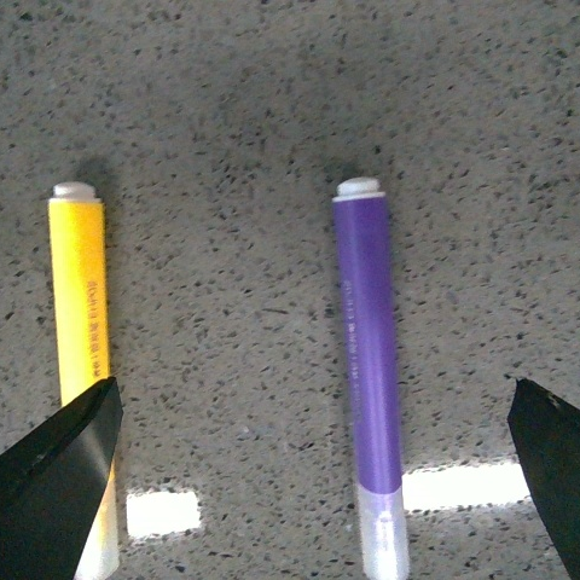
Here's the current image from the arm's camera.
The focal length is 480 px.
| gripper advance to level with the purple pen at 367,361 (meters) | 0.04 |
| the purple pen at 367,361 side relative to gripper (left/right) | right |
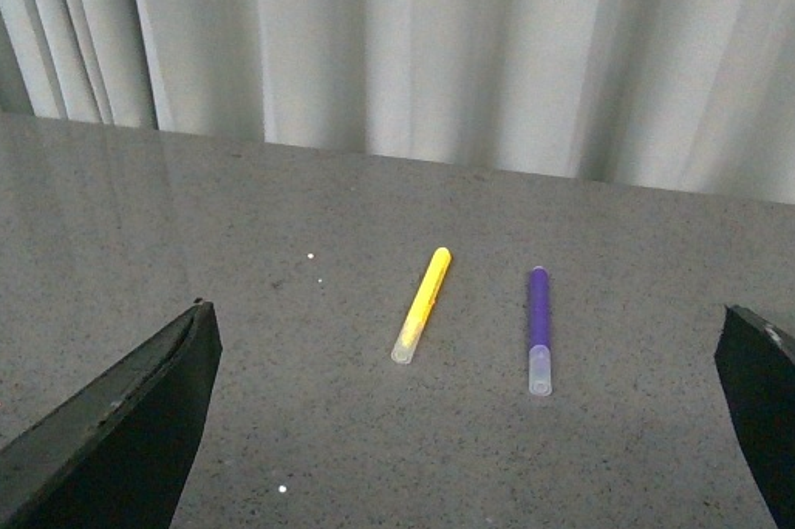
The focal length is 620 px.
| gripper advance to level with the yellow marker at 424,302 (meters) | 0.31 |
